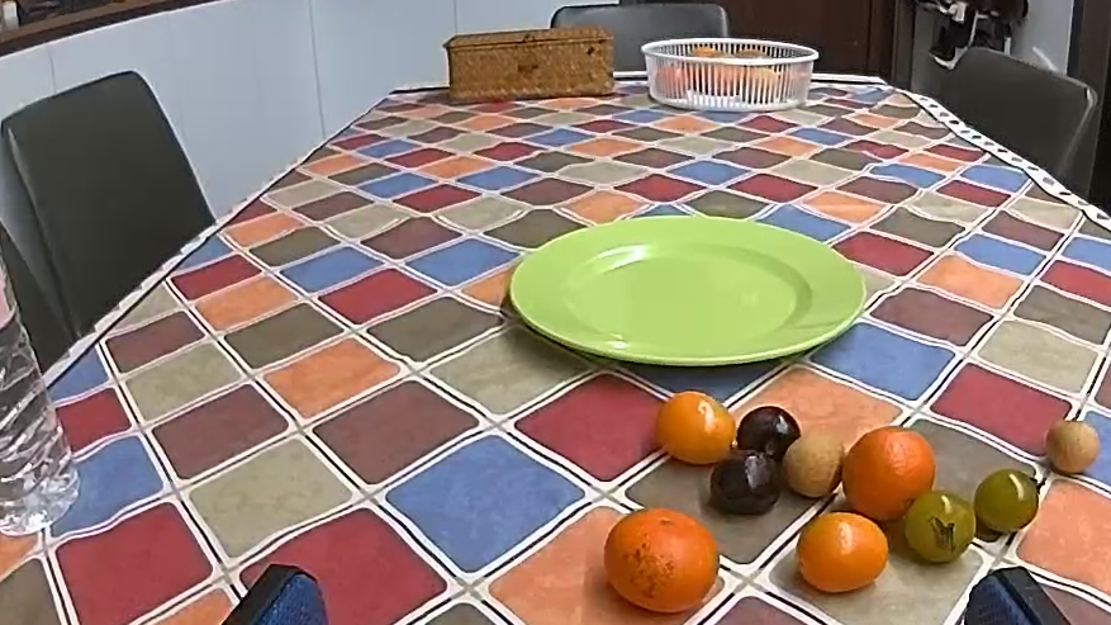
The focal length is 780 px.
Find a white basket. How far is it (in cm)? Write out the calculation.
Position in the image: (707, 75)
Edge pixels: (647, 73), (811, 73)
Size in the image = 811 − 647 = 164 px
Physical size ≈ 23.1 cm
Depth = focal length × physical size ÷ size in the image = 780 × 23.1 ÷ 164 = 109.9 cm
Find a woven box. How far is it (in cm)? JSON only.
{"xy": [560, 58], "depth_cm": 110.9}
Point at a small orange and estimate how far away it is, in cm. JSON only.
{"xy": [891, 464], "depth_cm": 29.5}
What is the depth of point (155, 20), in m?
1.18
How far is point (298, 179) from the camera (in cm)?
79.7
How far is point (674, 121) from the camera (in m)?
0.98
